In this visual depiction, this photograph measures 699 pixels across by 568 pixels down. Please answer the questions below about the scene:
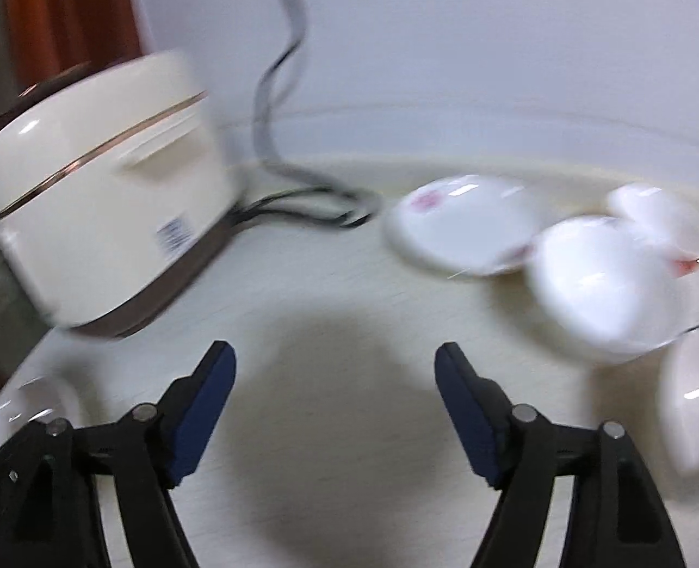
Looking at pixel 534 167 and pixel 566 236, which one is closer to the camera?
pixel 566 236

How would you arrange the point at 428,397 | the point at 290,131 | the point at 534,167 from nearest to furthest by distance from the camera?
the point at 428,397, the point at 534,167, the point at 290,131

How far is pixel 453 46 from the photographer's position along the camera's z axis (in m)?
0.24

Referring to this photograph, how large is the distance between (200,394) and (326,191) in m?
0.33

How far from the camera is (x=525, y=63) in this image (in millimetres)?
226

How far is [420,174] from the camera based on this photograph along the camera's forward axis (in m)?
0.34

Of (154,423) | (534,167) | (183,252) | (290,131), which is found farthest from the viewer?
(290,131)

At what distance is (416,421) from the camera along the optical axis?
0.555 ft

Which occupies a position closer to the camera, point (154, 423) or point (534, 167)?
point (154, 423)

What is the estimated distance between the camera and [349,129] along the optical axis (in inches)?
13.36

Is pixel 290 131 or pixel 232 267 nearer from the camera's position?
pixel 232 267

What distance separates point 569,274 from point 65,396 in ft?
1.37

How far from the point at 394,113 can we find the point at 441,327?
0.23m

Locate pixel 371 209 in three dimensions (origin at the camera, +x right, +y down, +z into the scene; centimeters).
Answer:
(2.4, -7.8, 34.4)

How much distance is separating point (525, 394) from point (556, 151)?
24.8 centimetres

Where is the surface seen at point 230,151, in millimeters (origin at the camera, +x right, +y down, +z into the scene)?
(-161, -180, 407)

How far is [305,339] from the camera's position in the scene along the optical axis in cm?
22.7

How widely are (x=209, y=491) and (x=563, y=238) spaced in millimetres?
265

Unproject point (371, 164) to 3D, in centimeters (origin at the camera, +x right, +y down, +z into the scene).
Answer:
(2.5, -13.2, 35.2)

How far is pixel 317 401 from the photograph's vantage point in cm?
18.9

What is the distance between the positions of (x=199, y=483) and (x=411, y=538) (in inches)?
4.67

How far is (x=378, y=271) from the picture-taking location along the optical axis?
0.884 feet

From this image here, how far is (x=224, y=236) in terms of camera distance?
0.32 m
